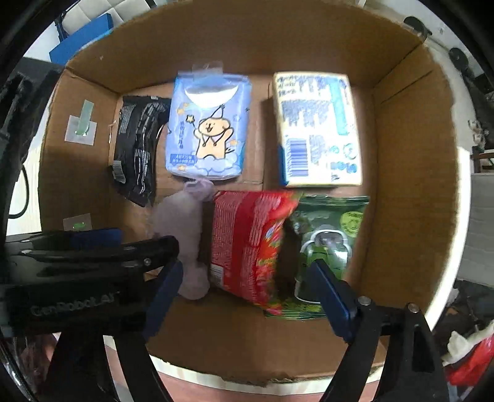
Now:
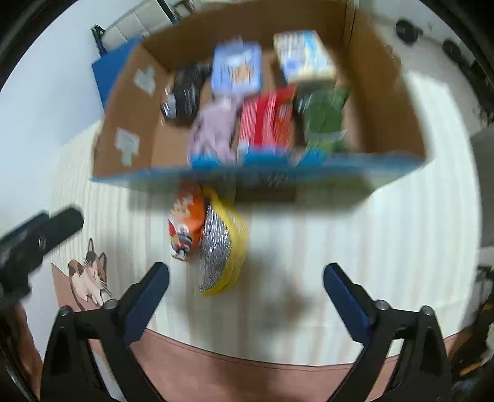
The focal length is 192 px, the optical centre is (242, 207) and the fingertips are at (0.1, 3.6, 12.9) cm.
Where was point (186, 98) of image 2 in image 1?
[135, 171]
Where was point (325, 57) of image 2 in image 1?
[354, 140]
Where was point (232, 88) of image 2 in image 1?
[196, 166]
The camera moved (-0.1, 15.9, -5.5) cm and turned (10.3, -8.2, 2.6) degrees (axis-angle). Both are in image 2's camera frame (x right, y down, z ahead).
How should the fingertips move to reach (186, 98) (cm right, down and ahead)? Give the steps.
Same point in image 1: (135, 171)
Lens distortion: too large to triangulate
Estimated depth ~ 24.9 cm
Right of the camera ~ -8.5 cm
Down from the camera ~ -16.5 cm
From the fingertips = (right, down, depth) - fingertips = (-8.5, -16.5, 24.9) - (0.1, 3.6, 12.9) = (-8.6, -20.1, 12.0) cm
Between the fingers? no
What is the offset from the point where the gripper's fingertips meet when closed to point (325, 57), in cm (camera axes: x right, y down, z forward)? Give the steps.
Same point in image 1: (354, 140)
Lens distortion: too large to triangulate
Estimated depth ~ 17.6 cm
Right of the camera ~ 10.9 cm
Down from the camera ~ -19.5 cm
From the fingertips = (right, down, depth) - fingertips = (10.9, -19.5, 17.6) - (0.1, 3.6, 12.9) = (10.8, -23.1, 4.7) cm
Between the fingers? no
